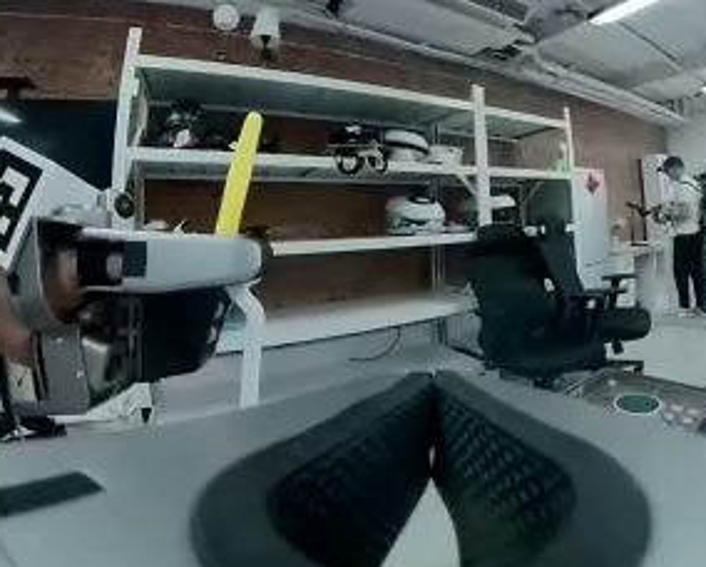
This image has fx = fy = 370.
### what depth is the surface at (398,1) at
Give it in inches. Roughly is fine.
78 in

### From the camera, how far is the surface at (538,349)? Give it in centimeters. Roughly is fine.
174 cm

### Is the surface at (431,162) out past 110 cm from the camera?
yes

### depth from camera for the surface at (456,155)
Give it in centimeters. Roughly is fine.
225 cm

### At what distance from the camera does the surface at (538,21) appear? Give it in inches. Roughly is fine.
99 in

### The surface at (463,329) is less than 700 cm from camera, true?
yes

